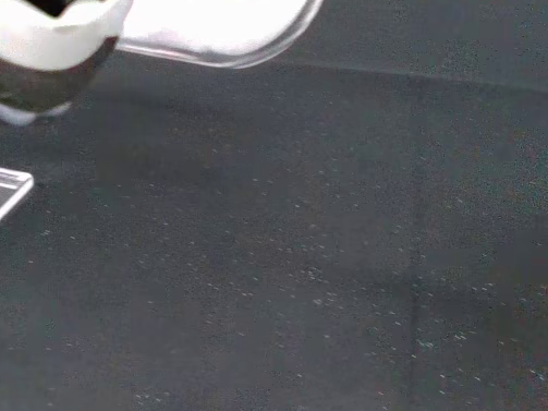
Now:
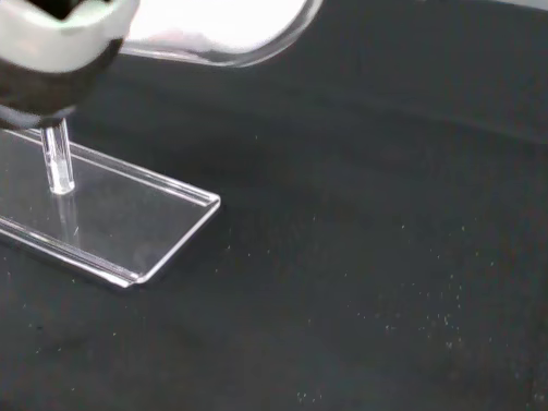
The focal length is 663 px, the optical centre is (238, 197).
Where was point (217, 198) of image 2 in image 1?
[29, 177]
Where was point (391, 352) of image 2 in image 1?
[250, 324]
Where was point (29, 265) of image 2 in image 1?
out of view
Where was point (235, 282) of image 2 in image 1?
[54, 273]
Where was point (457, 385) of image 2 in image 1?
[329, 349]
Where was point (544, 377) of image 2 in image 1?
[426, 323]
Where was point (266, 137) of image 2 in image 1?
[92, 104]
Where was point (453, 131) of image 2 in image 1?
[303, 75]
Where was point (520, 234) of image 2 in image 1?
[383, 172]
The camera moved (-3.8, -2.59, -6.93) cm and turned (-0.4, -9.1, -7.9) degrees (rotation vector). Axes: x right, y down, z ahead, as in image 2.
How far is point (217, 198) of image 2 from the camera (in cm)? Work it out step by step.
Match in image 1: (29, 177)
Lens distortion: small
Corrected for the turn = (29, 177) rotated by (0.4, 9.1, 7.9) degrees = (145, 153)
Shift in x = 145 - 217 = -72 px
Pixels from centre = 145 - 238 = -93 px
Depth = (focal length * move right - pixels from centre * move ahead) / shift = (663 * (-3.8) - (-93) * (-6.93)) / (-72) = (-2519.4 - 644.49) / (-72) = -3163.89 / (-72) = 43.9 cm
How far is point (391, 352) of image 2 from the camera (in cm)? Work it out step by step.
Match in image 1: (250, 324)
Lens distortion: small
Corrected for the turn = (250, 324) rotated by (0.4, 9.1, 7.9) degrees = (338, 329)
Shift in x = 338 - 391 = -53 px
Pixels from centre = 338 - 238 = 100 px
Depth = (focal length * move right - pixels from centre * move ahead) / shift = (663 * (-3.8) - 100 * (-6.93)) / (-53) = (-2519.4 - (-693)) / (-53) = -1826.4 / (-53) = 34.5 cm
